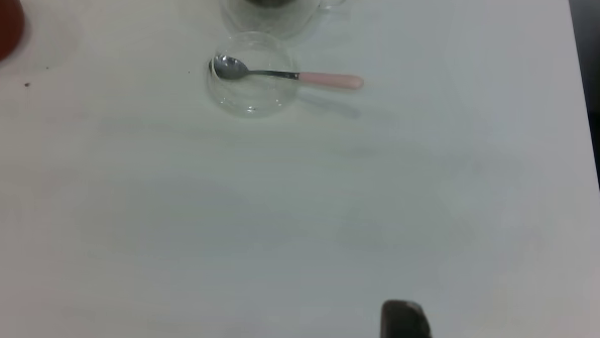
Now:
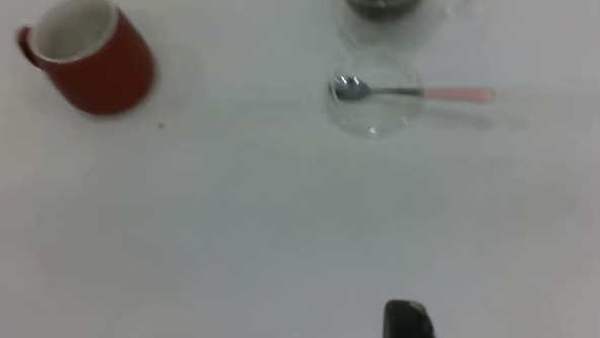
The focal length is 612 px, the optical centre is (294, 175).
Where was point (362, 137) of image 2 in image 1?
[237, 116]
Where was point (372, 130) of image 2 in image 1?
[249, 109]
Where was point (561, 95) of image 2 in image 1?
[419, 91]
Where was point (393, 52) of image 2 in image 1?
[273, 38]
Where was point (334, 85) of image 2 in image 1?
[214, 63]
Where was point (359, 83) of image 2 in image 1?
[239, 63]
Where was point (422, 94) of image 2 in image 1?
[297, 78]
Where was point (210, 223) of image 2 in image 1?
[73, 186]
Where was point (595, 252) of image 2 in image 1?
[439, 230]
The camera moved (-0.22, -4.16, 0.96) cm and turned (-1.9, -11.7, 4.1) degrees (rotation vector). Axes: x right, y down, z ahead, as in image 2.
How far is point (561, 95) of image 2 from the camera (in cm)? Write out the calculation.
Match in image 1: (419, 91)
Lens distortion: small
Corrected for the turn = (419, 91) rotated by (1.9, 11.7, -4.1) degrees = (550, 50)
Parallax in y = 50 − 95 = -45 px
Pixels from centre = 50 − 175 = -125 px
Depth = (focal length × move down − pixels from centre × move ahead) / parallax = (612 × (-4.16) − (-125) × 0.96) / (-45) = (-2545.92 − (-120)) / (-45) = -2425.92 / (-45) = 53.9 cm
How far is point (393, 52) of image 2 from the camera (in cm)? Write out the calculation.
Match in image 1: (273, 38)
Lens distortion: small
Corrected for the turn = (273, 38) rotated by (1.9, 11.7, -4.1) degrees = (388, 12)
Parallax in y = 12 − 52 = -40 px
Pixels from centre = 12 − 175 = -163 px
Depth = (focal length × move down − pixels from centre × move ahead) / parallax = (612 × (-4.16) − (-163) × 0.96) / (-40) = (-2545.92 − (-156.48)) / (-40) = -2389.44 / (-40) = 59.7 cm
